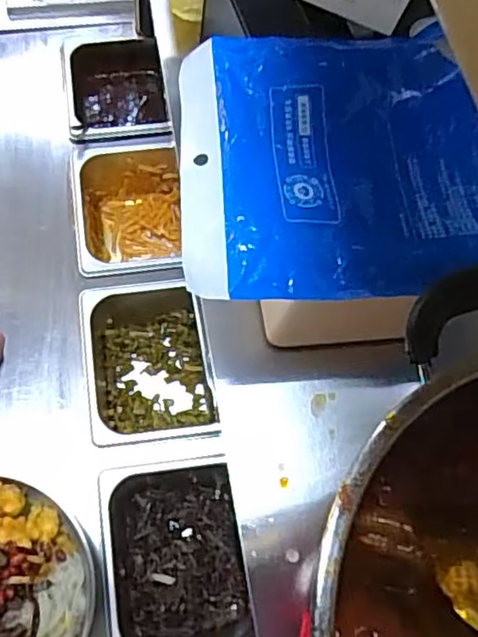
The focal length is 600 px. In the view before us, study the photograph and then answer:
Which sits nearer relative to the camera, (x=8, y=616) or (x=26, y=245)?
(x=8, y=616)

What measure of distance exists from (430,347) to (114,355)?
475mm

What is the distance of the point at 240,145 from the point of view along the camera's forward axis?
14.68 inches

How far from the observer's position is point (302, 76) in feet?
1.28

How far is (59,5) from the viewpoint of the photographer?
31.24 inches

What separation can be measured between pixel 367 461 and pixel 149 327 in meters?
0.49

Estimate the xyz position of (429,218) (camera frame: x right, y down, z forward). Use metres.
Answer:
(0.111, -0.062, 0.376)

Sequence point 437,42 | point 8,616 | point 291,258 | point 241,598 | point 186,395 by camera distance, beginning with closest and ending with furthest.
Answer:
point 291,258
point 437,42
point 8,616
point 241,598
point 186,395

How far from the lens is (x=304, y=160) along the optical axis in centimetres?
38.1

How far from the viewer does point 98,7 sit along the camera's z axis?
0.81 meters

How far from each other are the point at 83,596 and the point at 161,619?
0.12m

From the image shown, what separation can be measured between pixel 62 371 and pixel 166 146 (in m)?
0.32

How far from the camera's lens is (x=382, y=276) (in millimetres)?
359

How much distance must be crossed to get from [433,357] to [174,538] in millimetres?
442

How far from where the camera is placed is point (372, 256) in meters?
0.36

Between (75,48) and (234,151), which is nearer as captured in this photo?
(234,151)

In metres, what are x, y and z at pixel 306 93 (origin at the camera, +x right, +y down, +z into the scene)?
(0.042, -0.147, 0.388)

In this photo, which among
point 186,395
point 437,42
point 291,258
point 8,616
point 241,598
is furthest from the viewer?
point 186,395

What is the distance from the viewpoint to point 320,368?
0.50m

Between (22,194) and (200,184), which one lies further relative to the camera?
(22,194)

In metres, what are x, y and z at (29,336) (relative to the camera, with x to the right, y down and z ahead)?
(-0.228, 0.018, 0.635)

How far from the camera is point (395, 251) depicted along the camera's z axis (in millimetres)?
364

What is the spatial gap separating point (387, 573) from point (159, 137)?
58.5 centimetres
